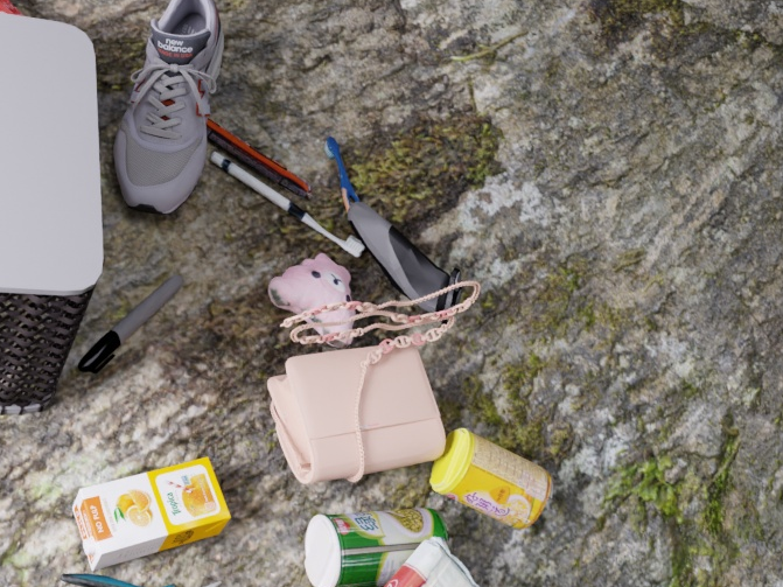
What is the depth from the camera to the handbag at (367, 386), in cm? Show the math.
Opposite edges: (478, 283), (300, 482)
True size across the line of sight ≈ 23.9 cm
Apparent size = √((478 - 300)² + (482 - 283)²) = 267 px
Focal length ≈ 1070 px
Distance = focal length × true size / apparent size = 1070 × 23.9 / 267 = 95.8 cm
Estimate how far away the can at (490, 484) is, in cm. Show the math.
Opposite edges: (440, 456), (545, 507)
True size across the line of sight ≈ 11.4 cm
Apparent size = √((545 - 440)² + (507 - 456)²) = 117 px
Distance = focal length × true size / apparent size = 1070 × 11.4 / 117 = 104.3 cm
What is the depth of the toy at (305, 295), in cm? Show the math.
Opposite edges: (268, 292), (350, 292)
True size across the line of sight ≈ 8.1 cm
Apparent size = 350 - 268 = 82 px
Distance = focal length × true size / apparent size = 1070 × 8.1 / 82 = 105.7 cm
